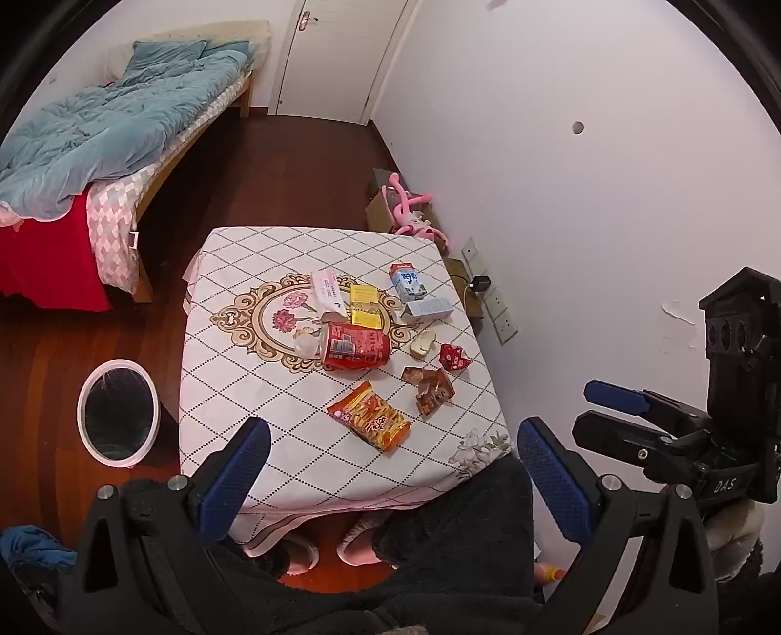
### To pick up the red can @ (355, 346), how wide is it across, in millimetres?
approx. 71 millimetres

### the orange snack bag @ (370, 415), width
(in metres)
approx. 0.070 metres

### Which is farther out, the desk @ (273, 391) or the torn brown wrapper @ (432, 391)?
the torn brown wrapper

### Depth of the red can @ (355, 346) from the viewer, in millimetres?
approx. 455 millimetres

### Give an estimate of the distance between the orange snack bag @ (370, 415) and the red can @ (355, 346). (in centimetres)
approx. 10.8 centimetres

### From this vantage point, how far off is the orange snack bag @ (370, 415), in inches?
approx. 17.3 inches

